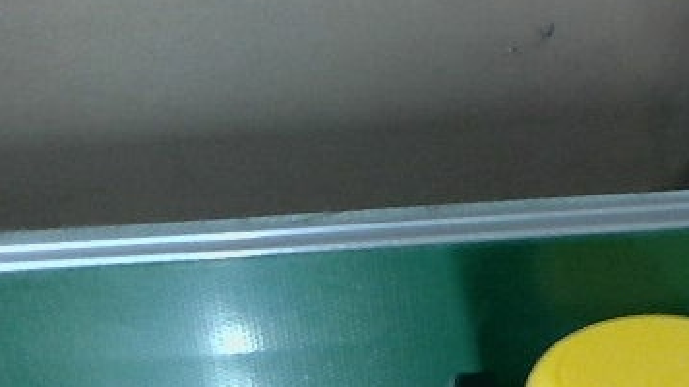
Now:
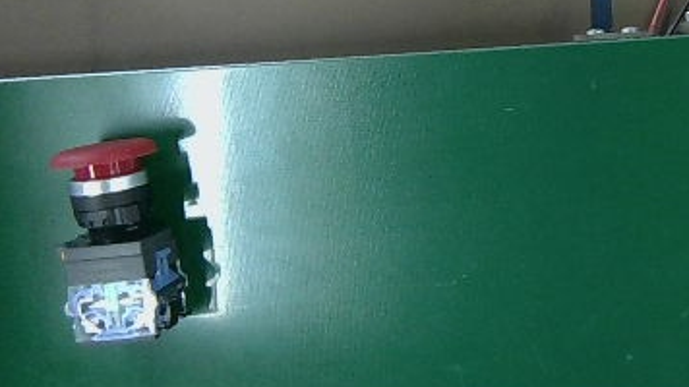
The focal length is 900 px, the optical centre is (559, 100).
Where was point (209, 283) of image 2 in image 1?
out of view
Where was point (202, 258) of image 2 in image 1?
out of view
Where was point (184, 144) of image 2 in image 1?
out of view
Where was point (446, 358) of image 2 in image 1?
out of view
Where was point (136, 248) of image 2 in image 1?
out of view
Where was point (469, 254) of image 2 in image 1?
out of view
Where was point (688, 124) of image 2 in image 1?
out of view
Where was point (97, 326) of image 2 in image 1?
out of view
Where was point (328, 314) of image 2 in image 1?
out of view
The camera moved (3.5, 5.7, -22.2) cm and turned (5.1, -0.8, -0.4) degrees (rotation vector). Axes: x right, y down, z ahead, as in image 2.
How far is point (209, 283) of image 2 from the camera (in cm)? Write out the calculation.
Same point in image 1: out of view, so can't triangulate
Depth ≈ 38.0 cm
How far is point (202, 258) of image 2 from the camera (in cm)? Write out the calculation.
Same point in image 1: out of view, so can't triangulate
Depth ≈ 38.0 cm
